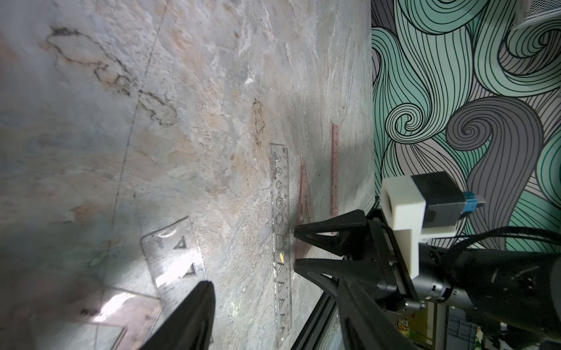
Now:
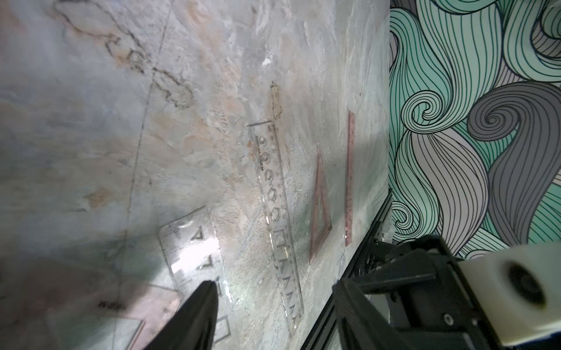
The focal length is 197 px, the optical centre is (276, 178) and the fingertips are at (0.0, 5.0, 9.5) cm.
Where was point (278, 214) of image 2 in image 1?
[262, 222]
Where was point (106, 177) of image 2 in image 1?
[91, 191]
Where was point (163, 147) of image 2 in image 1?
[147, 162]
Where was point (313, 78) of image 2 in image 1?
[296, 94]
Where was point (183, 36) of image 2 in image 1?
[168, 61]
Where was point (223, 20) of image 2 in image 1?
[206, 45]
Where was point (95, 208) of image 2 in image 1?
[80, 220]
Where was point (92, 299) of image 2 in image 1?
[75, 307]
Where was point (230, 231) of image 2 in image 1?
[213, 240]
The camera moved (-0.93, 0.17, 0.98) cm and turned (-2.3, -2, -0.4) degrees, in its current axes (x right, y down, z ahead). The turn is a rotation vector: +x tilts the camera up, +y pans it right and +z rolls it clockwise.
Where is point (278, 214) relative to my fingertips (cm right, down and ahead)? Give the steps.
Same point in image 1: (262, 222)
Lens distortion: small
Corrected for the turn = (262, 222) rotated by (2.3, 2, 0.4) degrees = (269, 214)
Shift in x = 269 - 278 = -9 px, too small to triangulate
Depth ≈ 18.2 cm
Right of the camera ≈ 0.2 cm
Down from the camera ≈ 3.1 cm
Offset = (right, down, depth) - fingertips = (0.2, 3.1, 18.2) - (0.0, 5.0, 9.5) = (0.2, -1.9, 8.7) cm
Is that point where the fingertips would close? no
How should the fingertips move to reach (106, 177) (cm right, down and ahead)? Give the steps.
Same point in image 1: (91, 191)
Lens distortion: small
Corrected for the turn = (91, 191) rotated by (2.3, 2, 0.4) degrees = (104, 182)
Shift in y = 182 - 177 = 5 px, too small to triangulate
Depth ≈ 8.5 cm
Right of the camera = (x - centre x) * depth / focal length = (106 - 276) * 8.5 / 197 = -7.3 cm
Down from the camera = (y - centre y) * depth / focal length = (177 - 178) * 8.5 / 197 = 0.0 cm
Offset = (right, down, depth) - fingertips = (-7.3, 0.0, 8.5) - (0.0, 5.0, 9.5) = (-7.3, -5.0, -1.0) cm
Is that point where the fingertips would close? no
